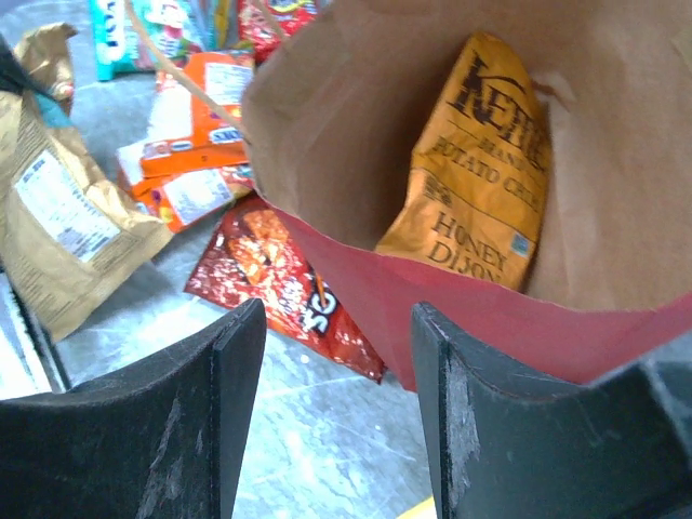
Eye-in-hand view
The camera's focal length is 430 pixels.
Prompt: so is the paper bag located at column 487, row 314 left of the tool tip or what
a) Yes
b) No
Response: b

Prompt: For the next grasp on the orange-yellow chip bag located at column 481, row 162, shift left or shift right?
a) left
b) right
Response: b

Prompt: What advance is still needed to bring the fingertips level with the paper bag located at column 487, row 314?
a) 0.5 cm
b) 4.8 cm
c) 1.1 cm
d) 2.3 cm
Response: d

